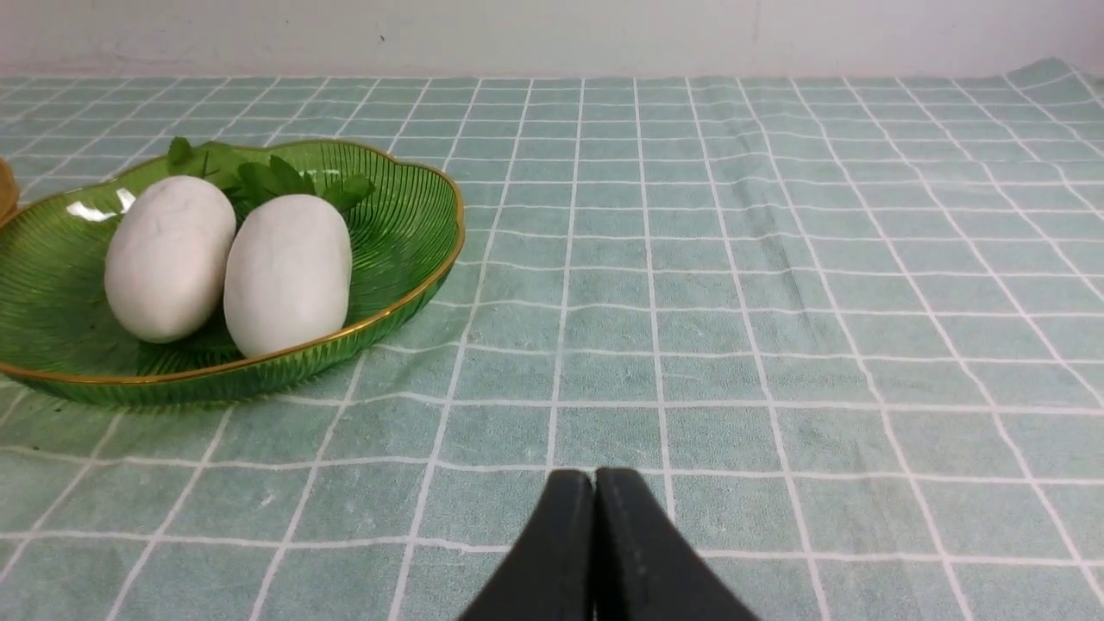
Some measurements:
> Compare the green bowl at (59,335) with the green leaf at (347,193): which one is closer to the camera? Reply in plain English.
Pretty sure it's the green bowl.
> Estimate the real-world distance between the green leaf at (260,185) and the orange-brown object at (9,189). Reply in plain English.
My estimate is 14.7 centimetres.
